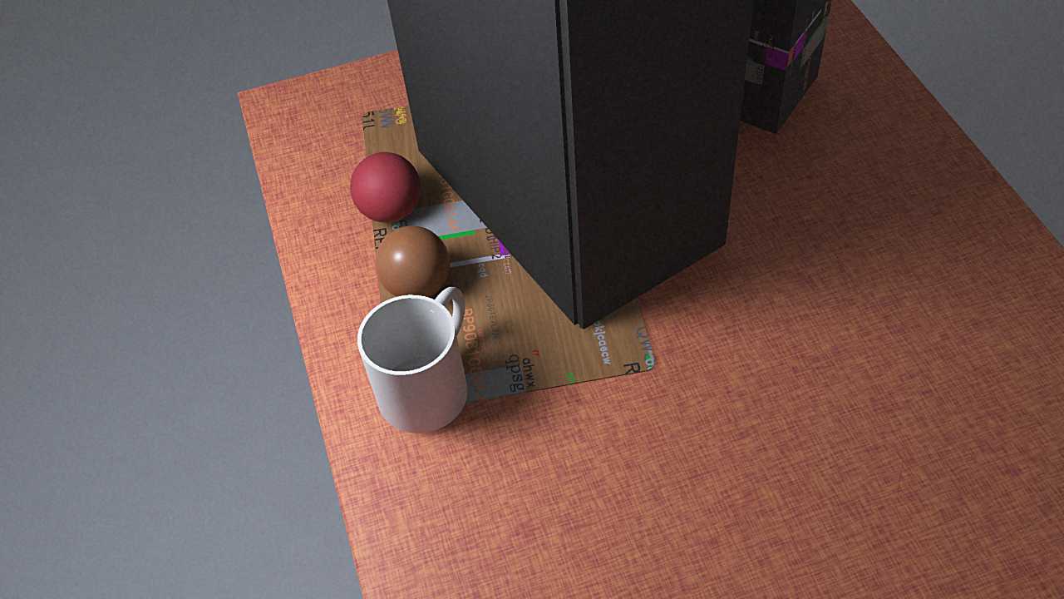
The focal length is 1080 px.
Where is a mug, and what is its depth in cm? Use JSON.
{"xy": [413, 346], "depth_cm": 92.4}
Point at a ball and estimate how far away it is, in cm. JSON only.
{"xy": [412, 262], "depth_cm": 93.1}
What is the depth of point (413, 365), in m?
0.932
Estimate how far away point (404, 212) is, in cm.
101.2
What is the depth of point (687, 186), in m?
0.892
